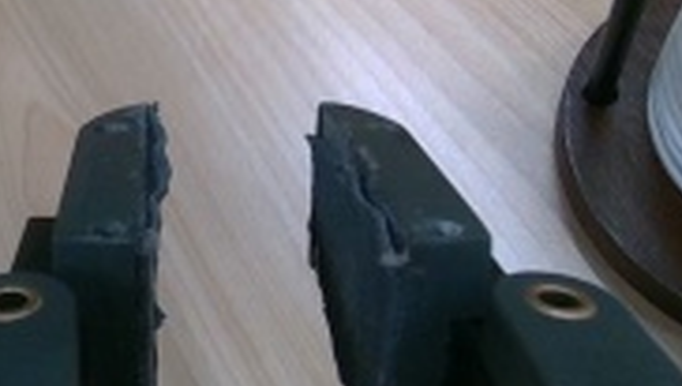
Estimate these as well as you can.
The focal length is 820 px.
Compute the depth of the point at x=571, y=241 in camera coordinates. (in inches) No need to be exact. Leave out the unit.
9
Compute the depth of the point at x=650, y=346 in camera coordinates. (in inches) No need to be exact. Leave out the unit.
3
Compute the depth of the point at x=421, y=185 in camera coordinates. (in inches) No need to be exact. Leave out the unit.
3
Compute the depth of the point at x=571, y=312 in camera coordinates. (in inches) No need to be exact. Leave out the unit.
3
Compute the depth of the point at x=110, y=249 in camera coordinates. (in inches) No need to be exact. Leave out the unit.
3
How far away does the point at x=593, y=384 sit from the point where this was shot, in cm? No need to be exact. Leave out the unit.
7
